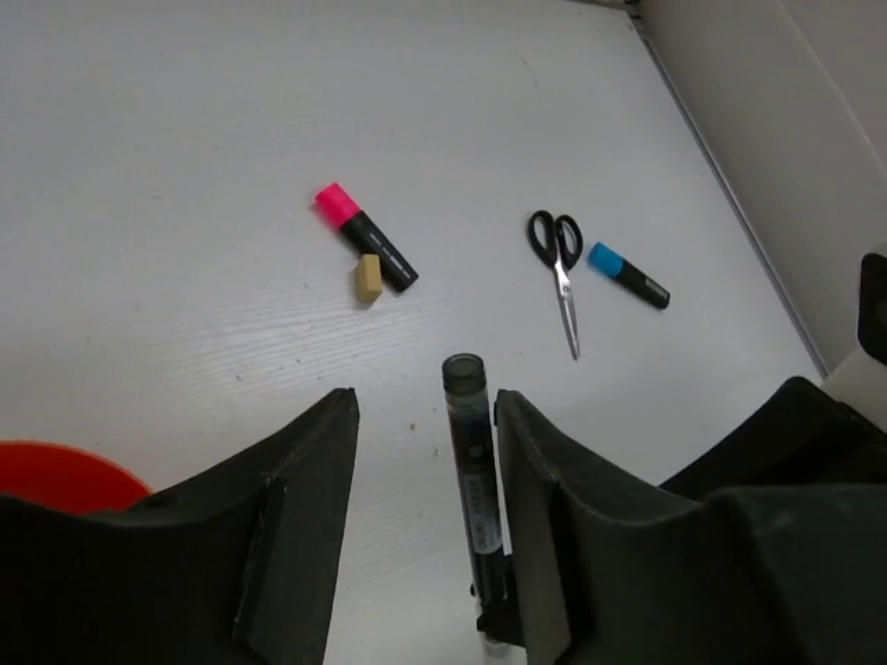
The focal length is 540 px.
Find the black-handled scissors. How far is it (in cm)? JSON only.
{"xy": [559, 248], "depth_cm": 55.0}
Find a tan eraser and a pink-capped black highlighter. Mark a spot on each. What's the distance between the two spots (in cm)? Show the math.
Tan eraser: pixel (367, 266), depth ≈ 42.3 cm
Pink-capped black highlighter: pixel (343, 214), depth ≈ 43.8 cm
Difference in the image plane ≈ 5.0 cm
Depth difference = 43.8 - 42.3 = 1.5 cm
Total distance = √(difference in the image plane² + depth difference²) = √(5.0² + 1.5²) = 5.2 cm
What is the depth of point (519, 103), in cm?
61.4
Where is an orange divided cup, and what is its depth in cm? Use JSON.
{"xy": [57, 477], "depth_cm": 25.5}
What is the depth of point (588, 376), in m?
0.51
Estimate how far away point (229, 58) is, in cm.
46.0
